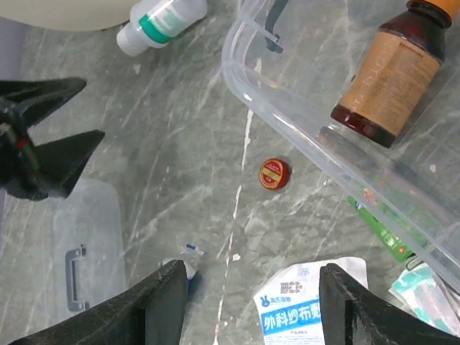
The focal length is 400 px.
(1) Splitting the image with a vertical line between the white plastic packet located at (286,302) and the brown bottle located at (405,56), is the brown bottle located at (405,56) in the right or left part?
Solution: right
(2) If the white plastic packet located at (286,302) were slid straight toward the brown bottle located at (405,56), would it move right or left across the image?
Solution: right
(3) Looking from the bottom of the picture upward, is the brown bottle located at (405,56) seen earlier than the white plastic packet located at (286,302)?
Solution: no
